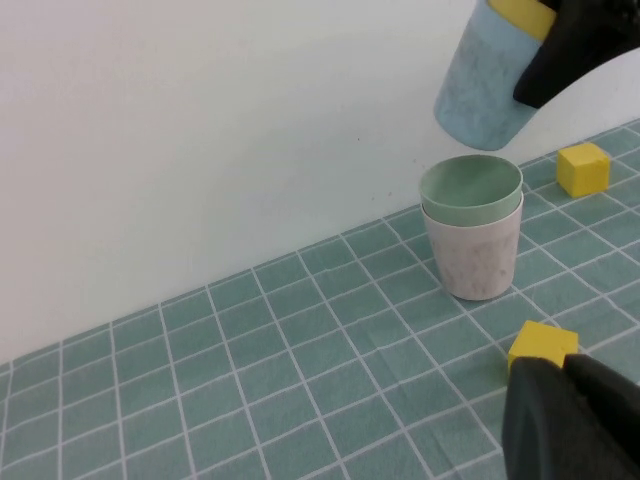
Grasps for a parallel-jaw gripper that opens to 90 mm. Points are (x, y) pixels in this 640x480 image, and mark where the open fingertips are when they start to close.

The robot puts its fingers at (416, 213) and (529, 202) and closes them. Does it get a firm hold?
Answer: Yes

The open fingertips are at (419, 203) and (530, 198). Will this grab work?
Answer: Yes

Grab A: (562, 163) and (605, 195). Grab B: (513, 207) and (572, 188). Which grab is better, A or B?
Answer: A

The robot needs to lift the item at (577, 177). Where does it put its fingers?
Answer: [[551, 185], [610, 169]]

